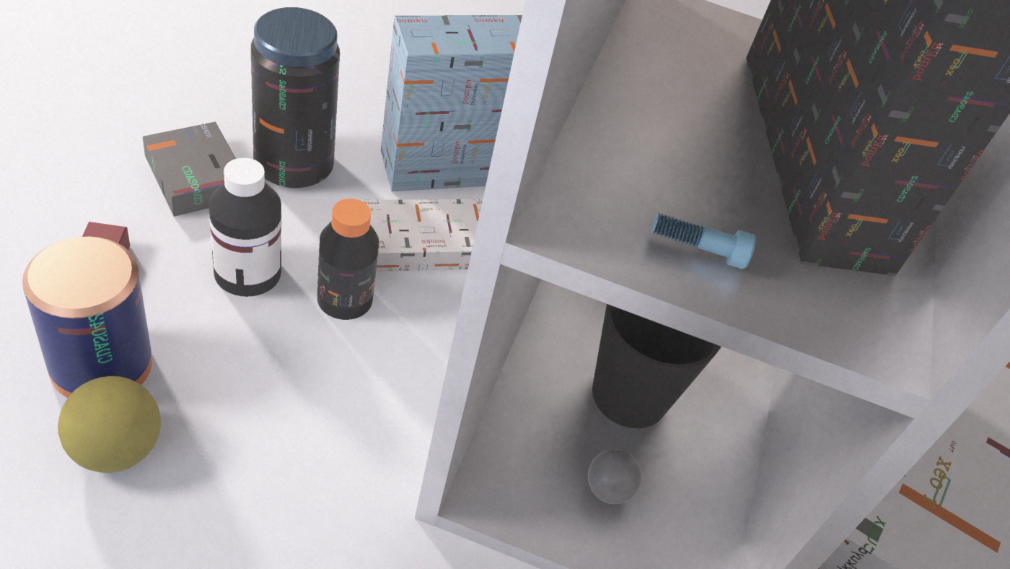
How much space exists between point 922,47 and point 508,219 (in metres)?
0.199

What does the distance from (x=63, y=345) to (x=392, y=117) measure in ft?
1.175

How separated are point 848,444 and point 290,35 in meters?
0.541

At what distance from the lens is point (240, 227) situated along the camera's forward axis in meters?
0.756

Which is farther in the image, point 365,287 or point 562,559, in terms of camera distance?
point 365,287

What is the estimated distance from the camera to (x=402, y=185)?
3.039 ft

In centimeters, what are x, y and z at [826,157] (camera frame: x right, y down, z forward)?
(16.5, -6.5, 49.9)

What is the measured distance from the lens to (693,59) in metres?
0.625

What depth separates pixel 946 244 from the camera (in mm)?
525

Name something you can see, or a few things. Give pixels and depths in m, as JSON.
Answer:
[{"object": "bottle", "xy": [348, 261], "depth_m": 0.765}]

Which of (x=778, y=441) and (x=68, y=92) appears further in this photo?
(x=68, y=92)

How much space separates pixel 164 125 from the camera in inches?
36.86

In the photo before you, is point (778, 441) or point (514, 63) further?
point (778, 441)

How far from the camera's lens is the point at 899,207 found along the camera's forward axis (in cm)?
48.3

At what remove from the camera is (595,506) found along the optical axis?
2.374ft

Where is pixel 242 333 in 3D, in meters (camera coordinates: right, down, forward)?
(-0.213, 0.040, 0.791)

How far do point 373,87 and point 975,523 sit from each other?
69.3 centimetres

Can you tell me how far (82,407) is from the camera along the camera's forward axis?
2.136 feet
